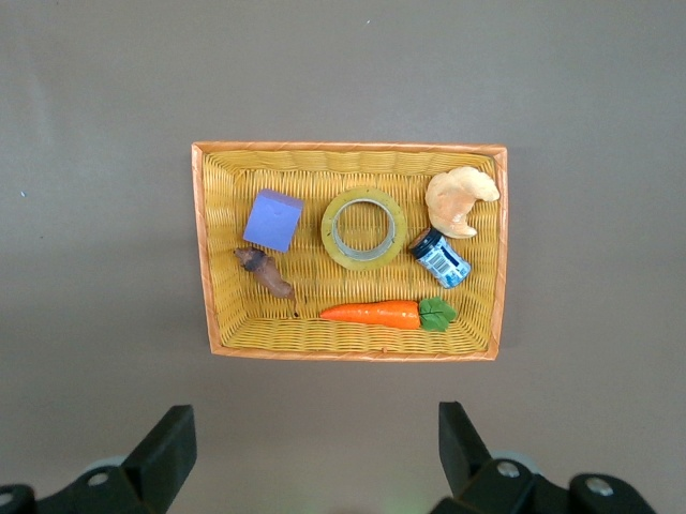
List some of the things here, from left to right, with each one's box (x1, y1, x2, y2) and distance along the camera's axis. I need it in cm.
yellow wicker basket: [192, 141, 508, 361]; 60.5 cm
purple box: [243, 190, 303, 253]; 52.7 cm
orange toy carrot: [320, 301, 421, 330]; 58.6 cm
yellow tape roll: [322, 187, 407, 271]; 56.8 cm
blue jar: [408, 227, 471, 289]; 55.3 cm
croissant: [426, 167, 499, 239]; 52.9 cm

